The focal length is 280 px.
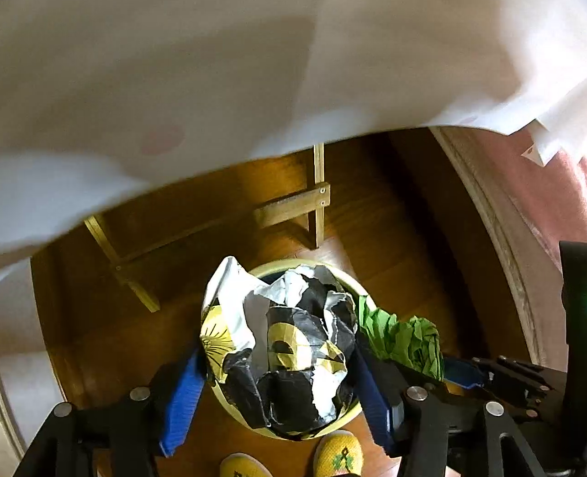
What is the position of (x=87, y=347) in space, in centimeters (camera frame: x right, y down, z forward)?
(-47.2, 23.8, 48.4)

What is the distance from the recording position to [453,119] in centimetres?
11.0

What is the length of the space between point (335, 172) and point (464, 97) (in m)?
0.640

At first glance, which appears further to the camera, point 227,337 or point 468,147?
point 468,147

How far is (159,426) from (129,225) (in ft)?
2.179

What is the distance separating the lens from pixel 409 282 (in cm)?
65.7

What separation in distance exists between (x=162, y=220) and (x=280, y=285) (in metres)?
0.607

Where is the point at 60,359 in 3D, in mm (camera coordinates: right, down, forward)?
(-531, 261, 430)

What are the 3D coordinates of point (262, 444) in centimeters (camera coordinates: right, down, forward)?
(-6.2, 44.5, 49.0)

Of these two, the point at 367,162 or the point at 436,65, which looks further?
the point at 367,162

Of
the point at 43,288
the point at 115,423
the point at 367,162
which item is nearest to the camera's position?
the point at 115,423

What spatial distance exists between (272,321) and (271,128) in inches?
2.51

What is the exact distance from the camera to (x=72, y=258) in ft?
1.779

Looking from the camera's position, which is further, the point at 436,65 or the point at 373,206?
the point at 373,206

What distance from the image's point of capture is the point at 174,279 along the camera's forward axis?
0.574m

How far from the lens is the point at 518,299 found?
377 mm

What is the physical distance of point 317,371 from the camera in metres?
0.088

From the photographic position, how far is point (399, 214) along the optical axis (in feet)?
2.332

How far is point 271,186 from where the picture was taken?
0.702 m

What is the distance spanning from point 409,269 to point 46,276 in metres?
0.927

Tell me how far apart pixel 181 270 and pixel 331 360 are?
55.5 cm

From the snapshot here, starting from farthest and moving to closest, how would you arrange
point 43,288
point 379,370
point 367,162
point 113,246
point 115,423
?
1. point 367,162
2. point 43,288
3. point 113,246
4. point 379,370
5. point 115,423

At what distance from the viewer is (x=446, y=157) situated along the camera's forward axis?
46.8 centimetres
